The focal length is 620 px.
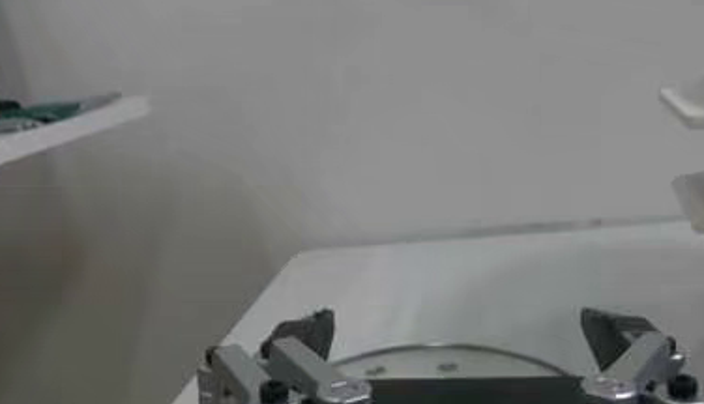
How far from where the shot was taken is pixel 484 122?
0.658 metres

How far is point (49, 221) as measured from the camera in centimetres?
86.3

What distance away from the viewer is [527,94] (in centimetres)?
63.6

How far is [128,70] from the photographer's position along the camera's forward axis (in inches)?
29.90

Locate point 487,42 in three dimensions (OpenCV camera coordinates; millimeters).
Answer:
(144, -168, 630)

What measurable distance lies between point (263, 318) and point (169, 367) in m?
0.351

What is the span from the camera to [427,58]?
2.146ft

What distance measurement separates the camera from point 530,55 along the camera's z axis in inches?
24.48

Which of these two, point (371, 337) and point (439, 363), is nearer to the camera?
point (439, 363)

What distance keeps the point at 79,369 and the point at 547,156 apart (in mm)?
719

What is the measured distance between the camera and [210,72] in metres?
0.730

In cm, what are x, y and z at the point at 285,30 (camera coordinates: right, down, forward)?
(-7.2, -19.0, 68.9)

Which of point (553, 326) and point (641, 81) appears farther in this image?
point (641, 81)

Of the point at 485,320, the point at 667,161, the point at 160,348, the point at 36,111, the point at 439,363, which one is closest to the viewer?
the point at 439,363

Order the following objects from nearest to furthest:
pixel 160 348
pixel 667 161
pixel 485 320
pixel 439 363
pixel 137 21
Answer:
pixel 439 363, pixel 485 320, pixel 667 161, pixel 137 21, pixel 160 348

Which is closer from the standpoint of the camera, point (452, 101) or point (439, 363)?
point (439, 363)

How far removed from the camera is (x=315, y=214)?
75.0cm

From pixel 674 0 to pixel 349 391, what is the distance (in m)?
0.570

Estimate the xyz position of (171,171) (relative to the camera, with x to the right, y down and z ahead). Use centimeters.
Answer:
(-21.8, -3.9, 78.6)

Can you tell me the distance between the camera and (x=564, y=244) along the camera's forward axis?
2.048ft

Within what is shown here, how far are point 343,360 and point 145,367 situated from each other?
0.499 m

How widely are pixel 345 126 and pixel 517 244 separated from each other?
9.20 inches

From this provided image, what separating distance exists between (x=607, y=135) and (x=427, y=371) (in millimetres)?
336
